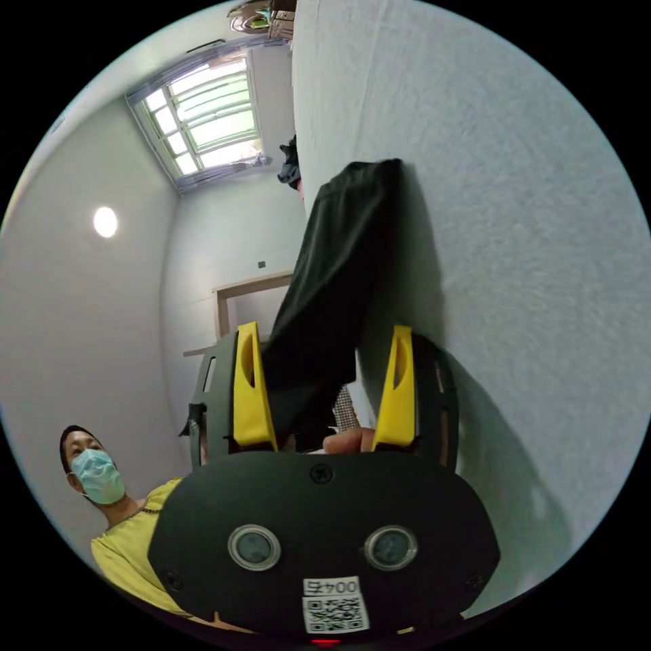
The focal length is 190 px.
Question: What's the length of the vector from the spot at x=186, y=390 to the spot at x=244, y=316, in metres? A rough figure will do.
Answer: Just about 1.7 m.

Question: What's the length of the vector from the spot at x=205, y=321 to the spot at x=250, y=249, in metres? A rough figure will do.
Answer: Just about 1.5 m.

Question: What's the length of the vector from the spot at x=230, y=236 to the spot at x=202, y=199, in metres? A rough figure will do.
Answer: Just about 1.6 m.

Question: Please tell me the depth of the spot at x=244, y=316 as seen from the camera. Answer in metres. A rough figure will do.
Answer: I'd say 3.3 m.

